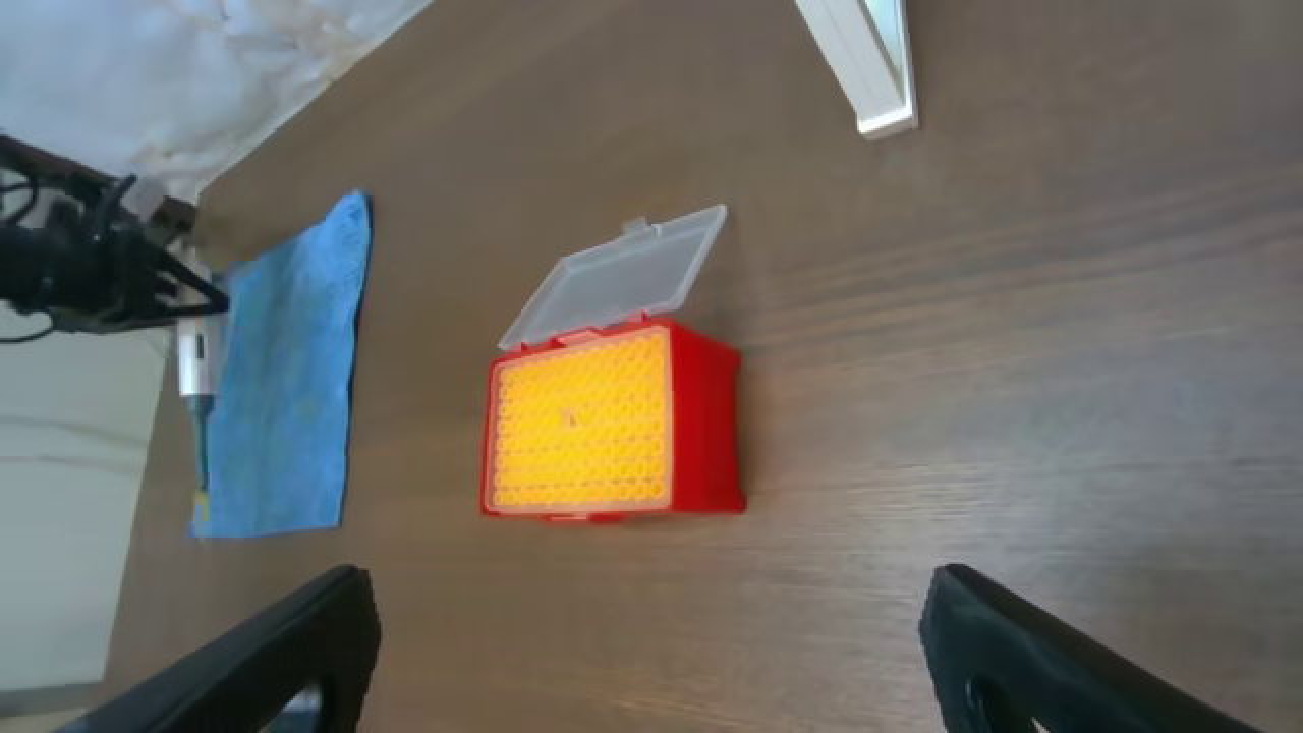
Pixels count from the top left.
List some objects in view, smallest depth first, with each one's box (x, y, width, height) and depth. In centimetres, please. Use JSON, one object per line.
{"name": "white plastic stand", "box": [796, 0, 122, 140], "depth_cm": 27.1}
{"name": "red pipette tip box", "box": [480, 206, 265, 315], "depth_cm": 31.0}
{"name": "blue cloth", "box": [191, 191, 180, 347], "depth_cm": 63.4}

